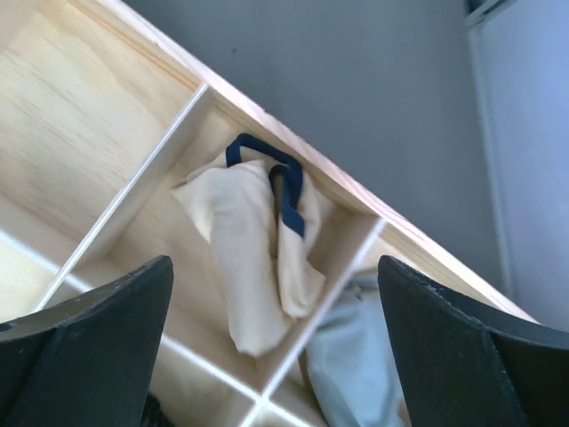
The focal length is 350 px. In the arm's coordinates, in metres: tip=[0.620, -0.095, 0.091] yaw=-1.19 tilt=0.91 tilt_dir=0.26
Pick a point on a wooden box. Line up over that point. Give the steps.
Wooden box: pixel (111, 111)
Going straight down, the gripper lands at: (269, 259)
Gap right in the image ≈ -0.085 m
Gap up in the image ≈ 0.079 m
Image right, in the arm's axes = (cos(yaw), sin(yaw)) = (cos(-1.19), sin(-1.19)) = (0.372, -0.928)
Image up, in the arm's axes = (-sin(yaw), cos(yaw)) = (0.928, 0.372)
Move = gap right × image right + gap up × image up = -0.085 × (0.372, -0.928) + 0.079 × (0.928, 0.372) = (0.042, 0.108) m
Target = tip + move = (0.620, -0.095) + (0.042, 0.108) = (0.662, 0.013) m
Length of the move = √(0.042² + 0.108²) = 0.116 m
Lined up before the move (within 0.02 m)? 0.116 ≥ 0.02, so no
